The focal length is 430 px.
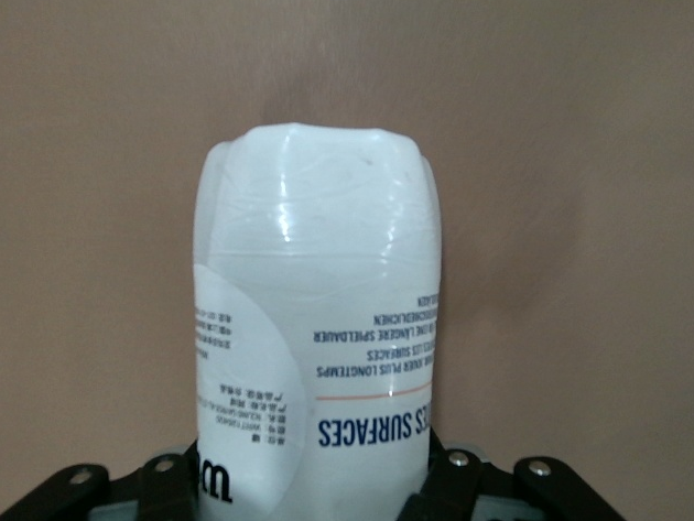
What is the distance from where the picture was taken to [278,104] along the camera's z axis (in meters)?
0.169

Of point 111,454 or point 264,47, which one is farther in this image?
point 111,454

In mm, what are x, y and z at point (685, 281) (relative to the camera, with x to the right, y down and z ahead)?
(139, 9, 172)

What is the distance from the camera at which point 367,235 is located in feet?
0.348

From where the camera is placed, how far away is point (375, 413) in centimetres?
10.5

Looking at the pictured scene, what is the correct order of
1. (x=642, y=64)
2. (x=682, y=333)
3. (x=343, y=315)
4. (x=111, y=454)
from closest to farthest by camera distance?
(x=343, y=315) < (x=642, y=64) < (x=682, y=333) < (x=111, y=454)

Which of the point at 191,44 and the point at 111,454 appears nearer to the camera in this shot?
the point at 191,44

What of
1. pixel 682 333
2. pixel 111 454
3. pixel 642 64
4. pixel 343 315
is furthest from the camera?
pixel 111 454

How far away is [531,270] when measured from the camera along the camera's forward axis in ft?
0.579

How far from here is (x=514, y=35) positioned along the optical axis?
6.15 inches

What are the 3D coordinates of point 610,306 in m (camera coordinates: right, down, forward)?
(0.111, 0.019, 0.177)

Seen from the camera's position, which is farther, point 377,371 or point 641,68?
point 641,68

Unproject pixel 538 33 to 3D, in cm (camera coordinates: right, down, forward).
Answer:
(7.1, -8.4, 15.6)

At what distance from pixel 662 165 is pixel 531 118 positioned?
2.13 inches

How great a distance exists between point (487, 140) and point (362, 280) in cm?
9.5

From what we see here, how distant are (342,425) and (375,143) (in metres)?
0.071

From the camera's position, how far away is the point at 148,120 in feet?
0.574

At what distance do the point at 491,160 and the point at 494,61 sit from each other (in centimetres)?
3.6

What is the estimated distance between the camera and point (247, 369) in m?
0.103

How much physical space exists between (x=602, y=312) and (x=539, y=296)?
27 millimetres

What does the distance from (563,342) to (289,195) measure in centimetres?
14.3

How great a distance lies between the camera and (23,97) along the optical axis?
0.580 feet

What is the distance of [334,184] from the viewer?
0.106m
